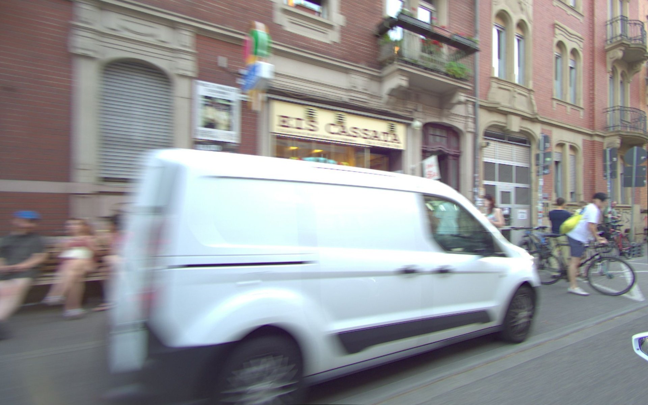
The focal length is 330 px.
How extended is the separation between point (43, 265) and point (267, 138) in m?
3.94

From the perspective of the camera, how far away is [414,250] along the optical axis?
9.47 ft

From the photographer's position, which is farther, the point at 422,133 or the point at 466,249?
the point at 422,133

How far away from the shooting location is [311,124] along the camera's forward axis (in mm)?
7011

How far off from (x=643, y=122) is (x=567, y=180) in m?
7.50

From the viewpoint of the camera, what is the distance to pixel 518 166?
37.8 feet

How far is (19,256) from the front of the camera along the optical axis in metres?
4.27

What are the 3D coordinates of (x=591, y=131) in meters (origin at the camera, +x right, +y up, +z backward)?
(10.68, 2.84, -13.39)

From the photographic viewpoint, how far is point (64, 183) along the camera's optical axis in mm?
4907

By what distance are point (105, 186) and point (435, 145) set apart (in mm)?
7744

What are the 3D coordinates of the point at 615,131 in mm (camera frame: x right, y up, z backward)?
(11524, 2837, -13273)

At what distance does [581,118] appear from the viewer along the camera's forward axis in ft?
43.8

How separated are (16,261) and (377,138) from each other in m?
6.68

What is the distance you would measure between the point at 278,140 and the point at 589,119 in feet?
43.5

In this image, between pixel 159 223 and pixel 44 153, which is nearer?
pixel 159 223

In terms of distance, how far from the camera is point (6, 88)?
15.1 ft

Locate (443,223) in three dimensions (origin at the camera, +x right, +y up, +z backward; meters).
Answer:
(1.05, -0.16, -2.98)

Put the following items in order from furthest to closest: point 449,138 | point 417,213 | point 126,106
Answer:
point 449,138
point 126,106
point 417,213

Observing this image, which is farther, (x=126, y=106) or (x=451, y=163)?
(x=451, y=163)

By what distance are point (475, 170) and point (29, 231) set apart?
32.9 ft

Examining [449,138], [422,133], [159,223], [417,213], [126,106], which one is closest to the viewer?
[159,223]

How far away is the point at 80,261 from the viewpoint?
178 inches

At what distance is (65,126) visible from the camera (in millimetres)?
4896
